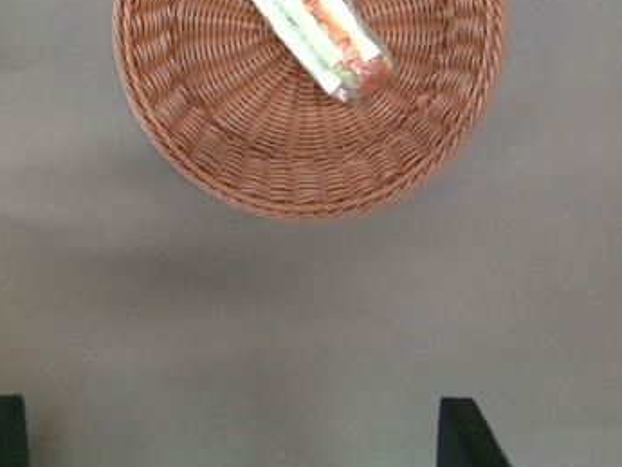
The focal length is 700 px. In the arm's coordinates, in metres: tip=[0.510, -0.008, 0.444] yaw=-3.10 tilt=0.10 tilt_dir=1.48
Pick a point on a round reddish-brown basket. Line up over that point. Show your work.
Round reddish-brown basket: at (195, 103)
Going straight down, the gripper lands at: (278, 109)
Offset right in the image ~ -0.069 m
Offset up in the image ~ 0.006 m
Image right, in the arm's axes = (cos(yaw), sin(yaw)) = (cos(-3.10), sin(-3.10)) = (-0.999, -0.042)
Image up, in the arm's axes = (-sin(yaw), cos(yaw)) = (0.042, -0.999)
Move = offset right * image right + offset up * image up = -0.069 * (-0.999, -0.042) + 0.006 * (0.042, -0.999) = (0.069, -0.003) m
Target = tip + move = (0.510, -0.008) + (0.069, -0.003) = (0.579, -0.011) m
Distance to move = sqrt(0.069**2 + (-0.003)**2) = 0.069 m
Already lined up (within 0.02 m)? 0.069 >= 0.02, so no
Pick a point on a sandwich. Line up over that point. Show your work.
Sandwich: at (312, 13)
Going straight down, the gripper lands at: (278, 109)
Offset right in the image ~ 0.025 m
Offset up in the image ~ 0.080 m
Image right, in the arm's axes = (cos(yaw), sin(yaw)) = (cos(-3.10), sin(-3.10)) = (-0.999, -0.042)
Image up, in the arm's axes = (-sin(yaw), cos(yaw)) = (0.042, -0.999)
Move = offset right * image right + offset up * image up = 0.025 * (-0.999, -0.042) + 0.080 * (0.042, -0.999) = (-0.022, -0.081) m
Target = tip + move = (0.510, -0.008) + (-0.022, -0.081) = (0.488, -0.089) m
Distance to move = sqrt((-0.022)**2 + (-0.081)**2) = 0.084 m
Already lined up (within 0.02 m)? 0.084 >= 0.02, so no
